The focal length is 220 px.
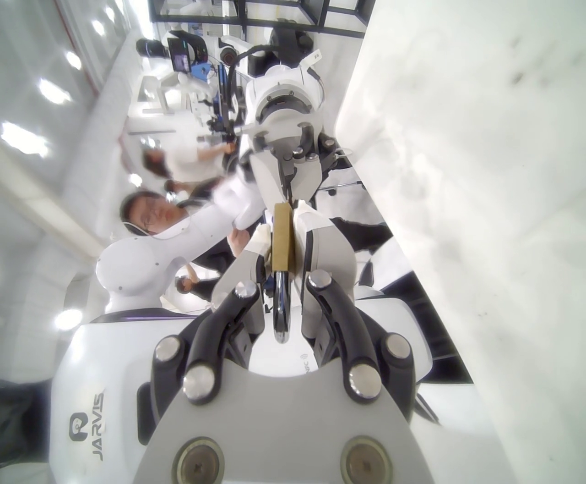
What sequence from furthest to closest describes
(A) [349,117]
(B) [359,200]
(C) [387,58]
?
(B) [359,200] > (A) [349,117] > (C) [387,58]

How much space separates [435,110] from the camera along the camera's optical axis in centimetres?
26.6

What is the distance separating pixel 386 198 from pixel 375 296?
8.20 inches

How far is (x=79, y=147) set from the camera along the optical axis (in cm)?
382.7

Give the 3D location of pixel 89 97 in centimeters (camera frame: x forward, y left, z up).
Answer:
(384.8, 389.8, 260.7)

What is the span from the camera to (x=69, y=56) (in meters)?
3.251

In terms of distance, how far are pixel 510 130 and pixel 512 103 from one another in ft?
0.080

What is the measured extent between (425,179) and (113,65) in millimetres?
6408

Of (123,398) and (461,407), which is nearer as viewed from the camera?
(123,398)

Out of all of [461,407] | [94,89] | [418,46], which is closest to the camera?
[418,46]

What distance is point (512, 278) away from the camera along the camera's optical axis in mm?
212

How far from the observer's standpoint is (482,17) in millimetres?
193

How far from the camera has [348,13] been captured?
108.5 cm

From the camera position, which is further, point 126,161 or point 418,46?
point 126,161

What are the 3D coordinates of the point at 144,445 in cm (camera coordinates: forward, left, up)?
(23.8, 17.7, -24.9)

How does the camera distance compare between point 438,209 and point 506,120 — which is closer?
point 506,120

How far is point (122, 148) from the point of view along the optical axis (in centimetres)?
445.9

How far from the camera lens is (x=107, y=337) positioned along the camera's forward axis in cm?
30.2

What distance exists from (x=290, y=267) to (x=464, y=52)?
1.000ft

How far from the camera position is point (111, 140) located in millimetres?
4097

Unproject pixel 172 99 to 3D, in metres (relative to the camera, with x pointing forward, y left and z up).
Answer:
(4.434, 2.524, 2.814)

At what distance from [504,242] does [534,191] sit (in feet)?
0.185

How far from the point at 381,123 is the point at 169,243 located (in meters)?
0.461
